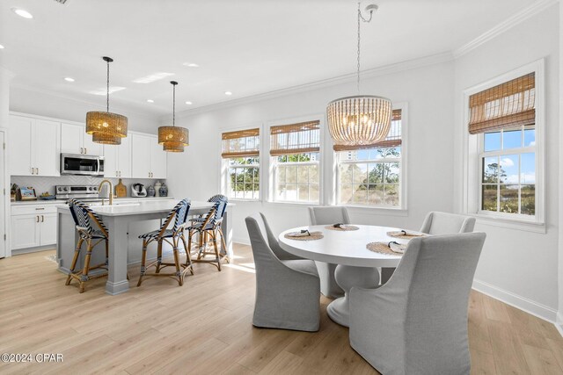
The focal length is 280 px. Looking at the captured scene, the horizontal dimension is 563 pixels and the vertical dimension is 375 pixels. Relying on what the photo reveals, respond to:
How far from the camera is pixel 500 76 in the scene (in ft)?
9.32

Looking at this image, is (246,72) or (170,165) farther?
(170,165)

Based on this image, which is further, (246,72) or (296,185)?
(296,185)

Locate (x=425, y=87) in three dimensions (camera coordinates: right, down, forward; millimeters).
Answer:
(1843, -1285, 3568)

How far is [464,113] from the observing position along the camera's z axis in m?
3.26

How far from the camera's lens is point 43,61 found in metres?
3.72

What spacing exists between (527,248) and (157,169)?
6502mm

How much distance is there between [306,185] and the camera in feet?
15.4

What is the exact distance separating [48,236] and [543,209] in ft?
21.6

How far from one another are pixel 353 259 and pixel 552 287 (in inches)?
80.1

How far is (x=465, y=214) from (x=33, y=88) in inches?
269

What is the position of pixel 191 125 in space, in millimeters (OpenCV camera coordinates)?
(-1989, -1378, 6145)

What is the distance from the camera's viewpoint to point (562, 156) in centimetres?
226

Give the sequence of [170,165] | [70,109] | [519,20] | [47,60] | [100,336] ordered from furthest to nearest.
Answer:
[170,165]
[70,109]
[47,60]
[519,20]
[100,336]

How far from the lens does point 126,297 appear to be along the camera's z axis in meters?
2.80

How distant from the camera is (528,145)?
274 centimetres

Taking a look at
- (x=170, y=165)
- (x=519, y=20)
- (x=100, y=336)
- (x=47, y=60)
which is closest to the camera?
(x=100, y=336)

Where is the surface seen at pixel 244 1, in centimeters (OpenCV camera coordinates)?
(-32, -166, 248)

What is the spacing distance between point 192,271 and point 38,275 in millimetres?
1839

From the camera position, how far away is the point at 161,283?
3.21 m

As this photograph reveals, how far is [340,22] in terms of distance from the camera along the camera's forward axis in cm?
279

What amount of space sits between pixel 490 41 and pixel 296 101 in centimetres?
264
